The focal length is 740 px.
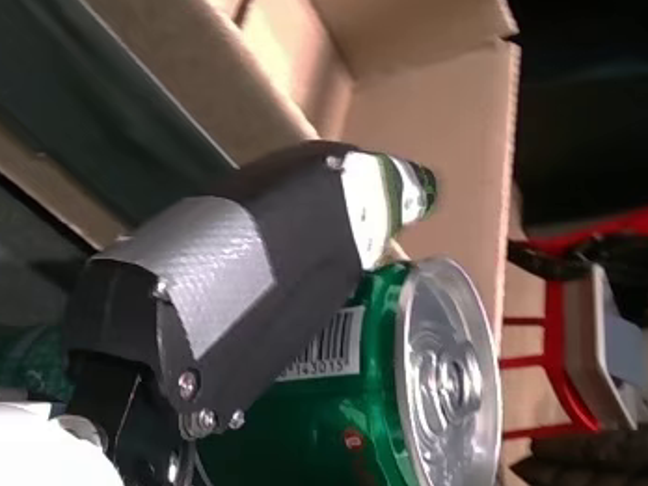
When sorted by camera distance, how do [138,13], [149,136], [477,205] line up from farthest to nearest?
[477,205]
[149,136]
[138,13]

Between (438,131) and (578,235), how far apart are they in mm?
1689

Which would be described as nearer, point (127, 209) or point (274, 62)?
point (127, 209)

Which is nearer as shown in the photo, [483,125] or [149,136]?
[149,136]

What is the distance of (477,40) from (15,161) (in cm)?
24.5

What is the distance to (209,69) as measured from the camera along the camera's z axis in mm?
163

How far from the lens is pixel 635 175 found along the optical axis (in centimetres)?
316.8

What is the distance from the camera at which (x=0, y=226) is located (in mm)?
207

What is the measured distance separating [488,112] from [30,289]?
0.221m

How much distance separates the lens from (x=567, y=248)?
191.4cm

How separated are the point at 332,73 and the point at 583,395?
165.2 cm

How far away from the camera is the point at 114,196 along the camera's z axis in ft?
0.672

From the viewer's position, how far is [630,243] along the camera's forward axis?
5.930ft

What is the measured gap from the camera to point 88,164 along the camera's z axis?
195 millimetres

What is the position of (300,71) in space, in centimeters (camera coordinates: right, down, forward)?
(-1.1, -7.9, 35.3)

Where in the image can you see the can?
(347, 425)

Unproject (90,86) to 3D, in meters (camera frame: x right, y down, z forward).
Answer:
(-0.054, -0.036, 0.171)

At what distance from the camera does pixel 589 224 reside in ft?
10.880
